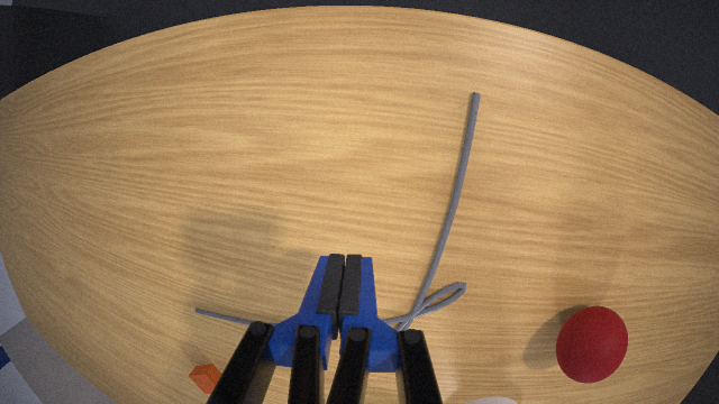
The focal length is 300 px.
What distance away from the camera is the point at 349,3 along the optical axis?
2.852 ft

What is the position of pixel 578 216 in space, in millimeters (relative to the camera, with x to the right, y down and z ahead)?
(164, 11, 180)

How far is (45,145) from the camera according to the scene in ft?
0.84

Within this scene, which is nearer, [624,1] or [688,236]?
[688,236]

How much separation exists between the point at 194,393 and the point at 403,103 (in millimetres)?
471

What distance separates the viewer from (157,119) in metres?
0.21

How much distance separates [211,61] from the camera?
190 millimetres

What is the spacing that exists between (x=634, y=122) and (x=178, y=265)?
1.390 feet

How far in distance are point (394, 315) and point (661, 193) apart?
260 mm

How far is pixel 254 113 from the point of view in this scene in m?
0.20

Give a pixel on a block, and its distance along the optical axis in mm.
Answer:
[206,377], 275 mm

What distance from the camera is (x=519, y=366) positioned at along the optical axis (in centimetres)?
22.5

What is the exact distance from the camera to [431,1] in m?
0.82

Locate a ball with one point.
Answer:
(591, 345)

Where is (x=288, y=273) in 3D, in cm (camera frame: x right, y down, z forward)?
(-5.8, 5.8, 23.0)

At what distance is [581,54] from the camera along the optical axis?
14.7 centimetres

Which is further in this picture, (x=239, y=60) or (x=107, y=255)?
(x=107, y=255)

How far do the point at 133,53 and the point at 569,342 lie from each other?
1.488 feet

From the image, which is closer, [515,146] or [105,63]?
[515,146]
